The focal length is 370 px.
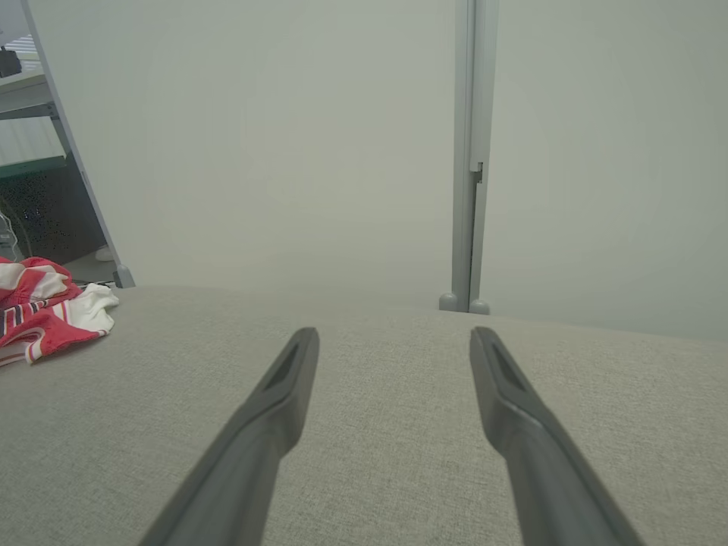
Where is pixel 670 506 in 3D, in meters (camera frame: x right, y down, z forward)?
(0.180, 0.137, 0.194)

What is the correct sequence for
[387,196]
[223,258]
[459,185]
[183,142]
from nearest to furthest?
[459,185] < [387,196] < [183,142] < [223,258]

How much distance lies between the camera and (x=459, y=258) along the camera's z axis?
744 mm

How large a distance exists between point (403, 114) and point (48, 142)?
3.215 meters

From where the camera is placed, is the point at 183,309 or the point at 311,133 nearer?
the point at 183,309

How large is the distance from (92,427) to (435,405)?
281 mm

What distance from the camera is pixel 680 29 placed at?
0.479 metres

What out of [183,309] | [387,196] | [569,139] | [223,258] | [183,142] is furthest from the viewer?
[223,258]

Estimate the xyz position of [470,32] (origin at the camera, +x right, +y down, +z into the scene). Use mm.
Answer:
(165, -371, 593)

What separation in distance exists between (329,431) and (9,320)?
1.333 feet

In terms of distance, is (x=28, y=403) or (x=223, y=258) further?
(x=223, y=258)

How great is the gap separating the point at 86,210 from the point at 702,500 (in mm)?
2651

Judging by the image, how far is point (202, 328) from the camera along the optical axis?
1.487 ft

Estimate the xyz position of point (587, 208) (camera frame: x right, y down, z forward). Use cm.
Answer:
(36.6, -10.7, 60.1)

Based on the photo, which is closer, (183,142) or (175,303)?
(175,303)

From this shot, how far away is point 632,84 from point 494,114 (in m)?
0.193

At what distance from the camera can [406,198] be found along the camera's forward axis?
73.7 centimetres

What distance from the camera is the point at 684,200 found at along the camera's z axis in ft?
1.775

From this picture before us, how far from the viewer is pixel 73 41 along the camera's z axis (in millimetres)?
875

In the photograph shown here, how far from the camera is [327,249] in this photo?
2.788 ft

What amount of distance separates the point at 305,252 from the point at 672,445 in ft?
2.462

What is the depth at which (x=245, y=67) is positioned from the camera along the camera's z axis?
756 millimetres

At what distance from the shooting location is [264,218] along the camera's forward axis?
0.881 m
